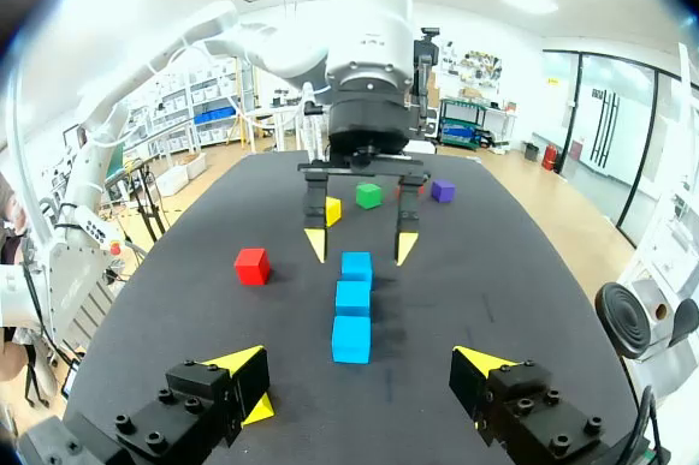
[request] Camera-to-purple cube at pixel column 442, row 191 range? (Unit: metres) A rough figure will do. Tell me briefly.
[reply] Depth: 0.42 metres.
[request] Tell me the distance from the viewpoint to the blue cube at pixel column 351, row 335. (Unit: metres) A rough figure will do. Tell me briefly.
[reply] Roughly 0.19 metres from the viewpoint.
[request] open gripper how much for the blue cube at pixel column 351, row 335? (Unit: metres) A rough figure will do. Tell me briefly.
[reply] Looks like 0.03 metres.
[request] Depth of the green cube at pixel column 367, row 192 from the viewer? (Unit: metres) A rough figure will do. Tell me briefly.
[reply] Maybe 0.39 metres.
